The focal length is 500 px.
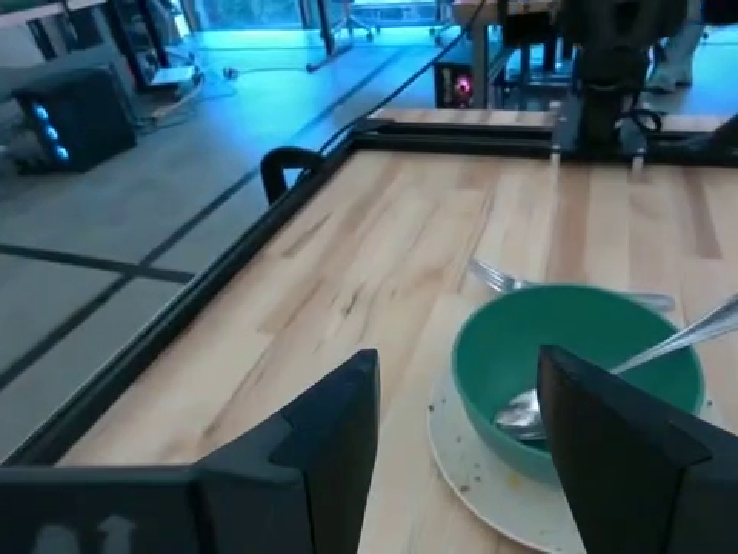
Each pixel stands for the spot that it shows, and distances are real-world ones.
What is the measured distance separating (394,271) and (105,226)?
2.502 m

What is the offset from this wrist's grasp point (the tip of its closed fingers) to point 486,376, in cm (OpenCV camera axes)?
(6.5, 5.0, 24.0)

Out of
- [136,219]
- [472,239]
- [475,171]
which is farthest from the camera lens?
[136,219]

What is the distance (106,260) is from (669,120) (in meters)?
2.297

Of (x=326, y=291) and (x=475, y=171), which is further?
(x=475, y=171)

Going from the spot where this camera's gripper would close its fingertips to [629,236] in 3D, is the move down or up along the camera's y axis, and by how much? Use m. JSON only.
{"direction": "up", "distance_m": 0.065}

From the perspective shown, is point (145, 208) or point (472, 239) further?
point (145, 208)

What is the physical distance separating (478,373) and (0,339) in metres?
2.177

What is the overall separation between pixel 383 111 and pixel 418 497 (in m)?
0.740

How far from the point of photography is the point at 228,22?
16.593 feet

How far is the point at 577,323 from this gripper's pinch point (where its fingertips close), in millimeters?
284

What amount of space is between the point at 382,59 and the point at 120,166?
98.33 inches

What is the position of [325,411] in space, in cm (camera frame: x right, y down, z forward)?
(-0.6, 2.0, 7.5)

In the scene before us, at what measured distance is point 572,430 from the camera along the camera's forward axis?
8.5 cm

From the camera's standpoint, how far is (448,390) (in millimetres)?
377

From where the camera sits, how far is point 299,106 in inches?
149.00

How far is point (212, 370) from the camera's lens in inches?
17.43

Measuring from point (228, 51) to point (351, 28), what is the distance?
4.284 feet

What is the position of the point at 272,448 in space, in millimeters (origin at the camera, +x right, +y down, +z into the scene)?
(-12, 22, 64)

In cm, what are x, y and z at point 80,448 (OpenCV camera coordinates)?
(-21.8, 13.0, 39.2)

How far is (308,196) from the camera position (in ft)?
2.248

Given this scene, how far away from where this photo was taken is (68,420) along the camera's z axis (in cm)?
40.0

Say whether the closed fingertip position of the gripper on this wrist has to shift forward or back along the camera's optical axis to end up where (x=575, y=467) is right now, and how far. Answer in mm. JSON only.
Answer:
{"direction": "back", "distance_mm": 24}

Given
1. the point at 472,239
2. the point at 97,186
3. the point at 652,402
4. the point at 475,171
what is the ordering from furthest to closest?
the point at 97,186, the point at 475,171, the point at 472,239, the point at 652,402

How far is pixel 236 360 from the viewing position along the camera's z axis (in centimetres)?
44.8

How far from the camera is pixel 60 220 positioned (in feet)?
8.954

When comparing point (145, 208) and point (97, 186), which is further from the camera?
point (97, 186)
